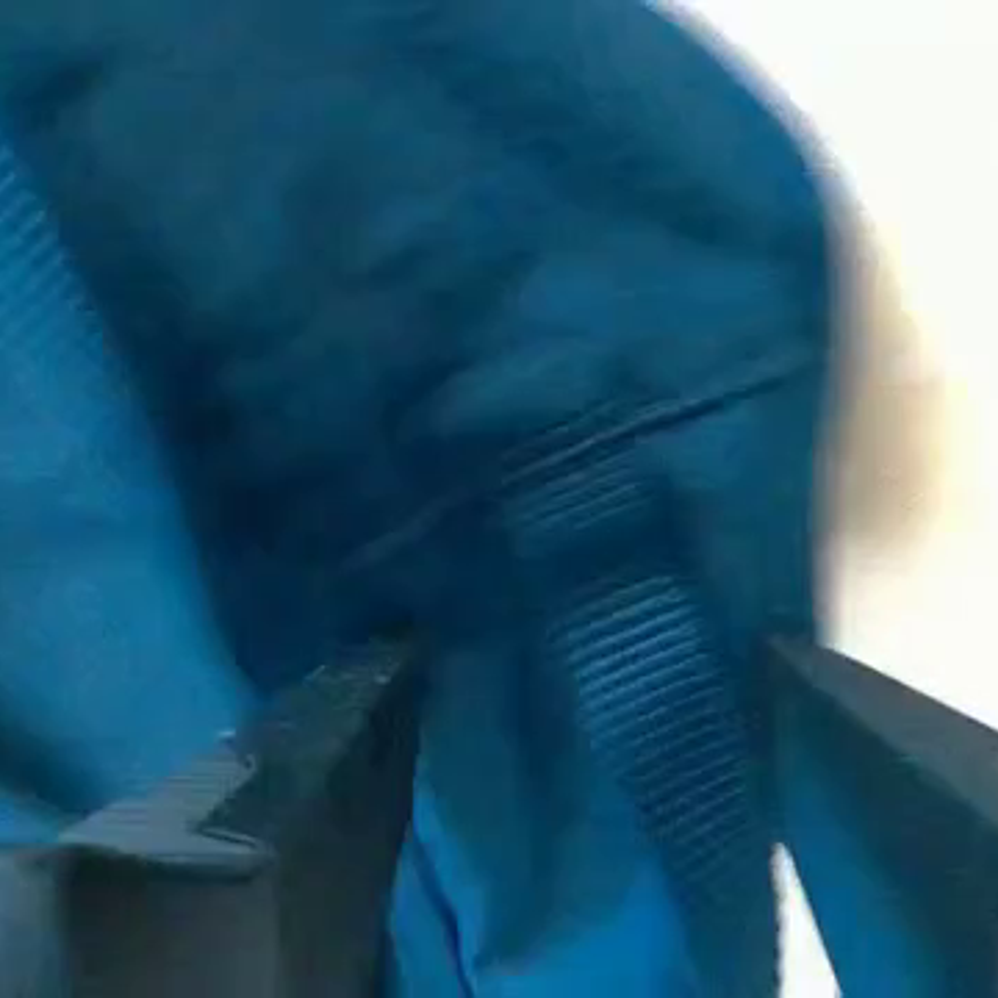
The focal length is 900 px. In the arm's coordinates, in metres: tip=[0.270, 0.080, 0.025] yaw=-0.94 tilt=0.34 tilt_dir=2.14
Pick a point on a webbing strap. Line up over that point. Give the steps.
Webbing strap: pixel (641, 666)
Spot straight below the gripper: (591, 665)
Offset right in the picture: about 0.006 m
Offset up in the picture: about 0.000 m
Picture right, in the arm's axes = (cos(yaw), sin(yaw)) = (cos(-0.94), sin(-0.94)) = (0.590, -0.808)
Picture up, in the arm's axes = (-sin(yaw), cos(yaw)) = (0.808, 0.590)
Move = offset right * picture right + offset up * picture up = 0.006 * (0.590, -0.808) + 0.000 * (0.808, 0.590) = (0.004, -0.005) m
Target = tip + move = (0.270, 0.080) + (0.004, -0.005) = (0.274, 0.075) m
Distance to move = sqrt(0.004^2 + (-0.005)^2) = 0.006 m
Lined up before the move (within 0.02 m)? 0.006 < 0.02, so yes
